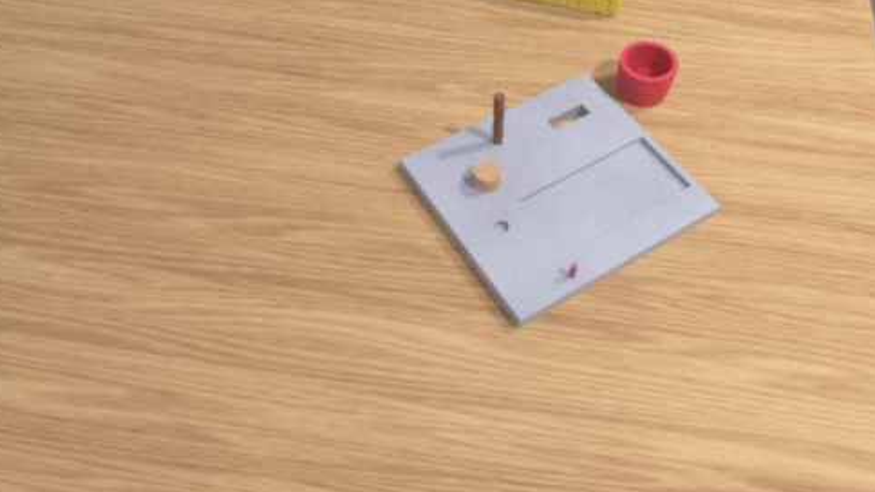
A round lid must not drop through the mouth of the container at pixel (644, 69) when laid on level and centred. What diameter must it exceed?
~33 mm
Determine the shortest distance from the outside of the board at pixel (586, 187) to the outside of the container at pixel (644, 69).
~11 mm
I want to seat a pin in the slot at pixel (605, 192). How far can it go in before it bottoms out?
~4 mm
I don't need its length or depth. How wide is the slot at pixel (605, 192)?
~50 mm
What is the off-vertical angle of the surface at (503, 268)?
~90°
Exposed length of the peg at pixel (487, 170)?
~11 mm
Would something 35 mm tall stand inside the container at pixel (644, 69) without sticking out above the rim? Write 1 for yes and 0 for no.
0
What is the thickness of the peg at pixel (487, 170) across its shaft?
~18 mm
